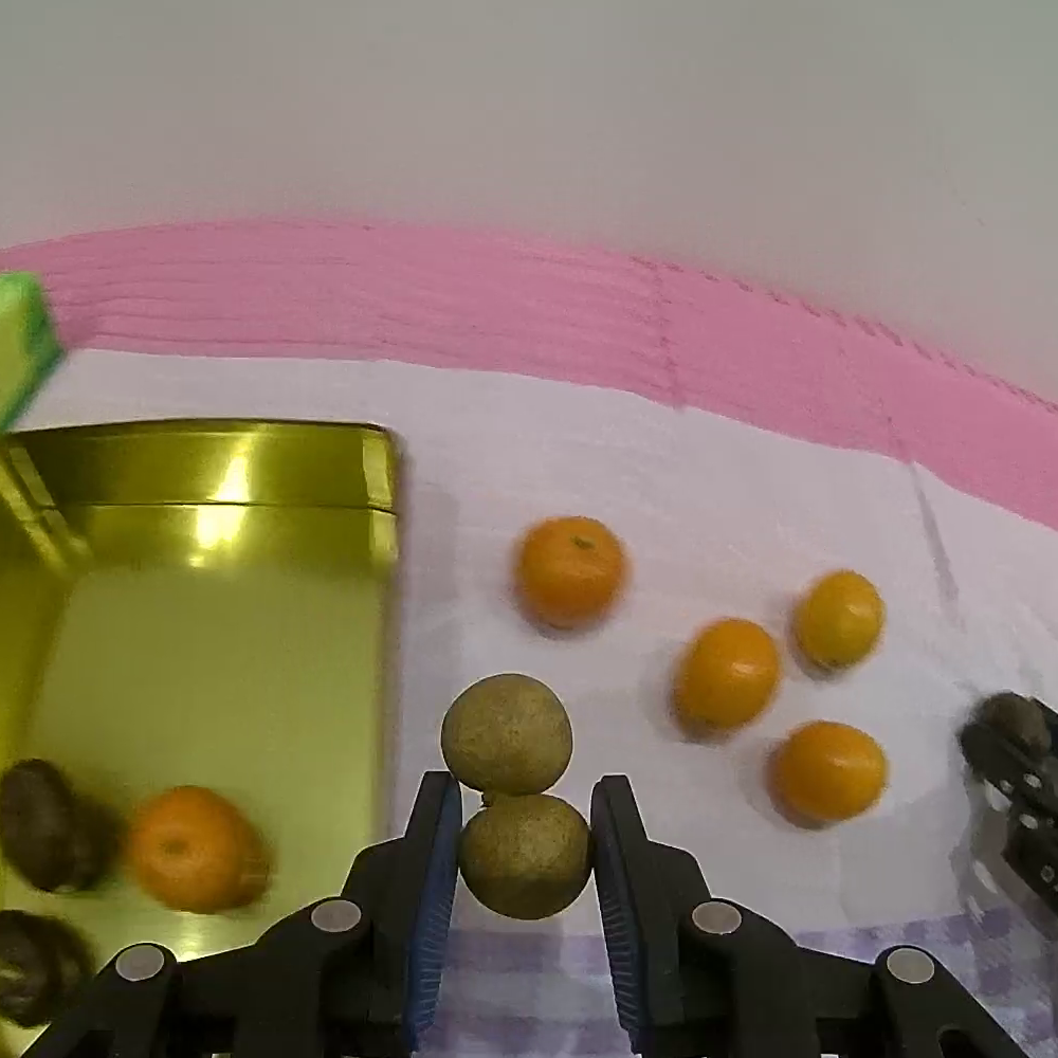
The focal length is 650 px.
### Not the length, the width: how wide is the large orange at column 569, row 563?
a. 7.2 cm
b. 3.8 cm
b

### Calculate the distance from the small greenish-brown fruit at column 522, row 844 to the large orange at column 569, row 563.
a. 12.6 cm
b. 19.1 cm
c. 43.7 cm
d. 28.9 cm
a

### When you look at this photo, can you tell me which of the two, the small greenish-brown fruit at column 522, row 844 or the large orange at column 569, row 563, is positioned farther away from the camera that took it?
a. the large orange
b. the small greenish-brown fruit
a

